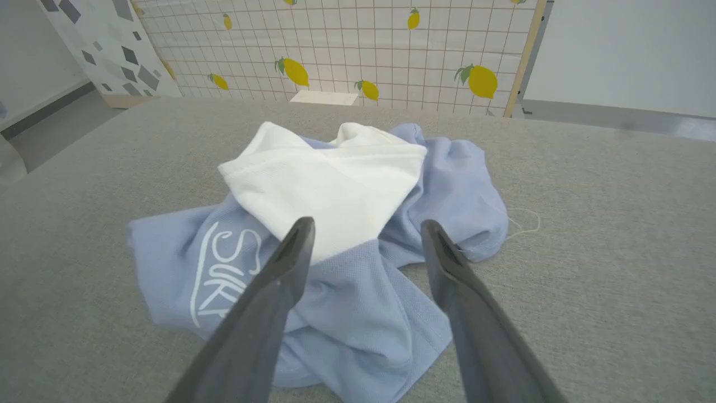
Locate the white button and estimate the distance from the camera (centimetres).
not in this picture

Distance from the point at (602,20) to the point at (244,313) (centimetres)?
113.7

Depth reading at the point at (482,315) (centimetres)?
6.6

what is distance of the garment at (358,291) to the camera
[centimetres]
13.7

